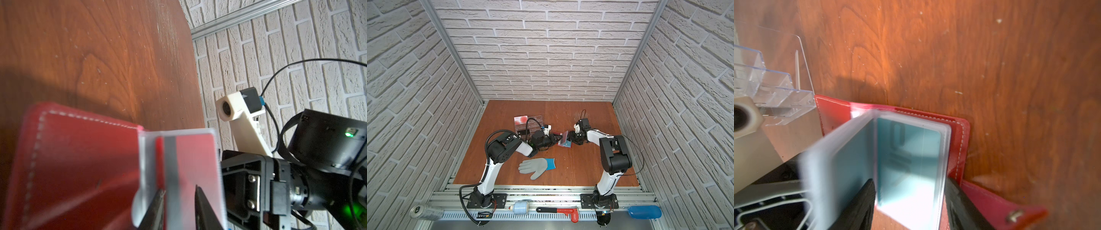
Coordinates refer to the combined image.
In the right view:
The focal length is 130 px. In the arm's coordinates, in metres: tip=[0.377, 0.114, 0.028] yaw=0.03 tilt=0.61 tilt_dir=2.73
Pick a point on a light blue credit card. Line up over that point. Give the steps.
Light blue credit card: at (908, 155)
Going straight down, the gripper lands at: (915, 177)
Offset right in the picture ≈ -0.006 m
Offset up in the picture ≈ 0.016 m
Picture right, in the arm's axes = (cos(yaw), sin(yaw)) = (cos(0.03), sin(0.03)) = (1.000, 0.030)
Picture up, in the arm's axes = (-sin(yaw), cos(yaw)) = (-0.030, 1.000)
Move = offset right × picture right + offset up × picture up = -0.006 × (1.000, 0.030) + 0.016 × (-0.030, 1.000) = (-0.006, 0.016) m
Target = tip + move = (0.377, 0.114) + (-0.006, 0.016) = (0.371, 0.130) m
Length of the move = √((-0.006)² + 0.016²) = 0.017 m
Lined up already (within 0.02 m)? 0.017 < 0.02, so yes
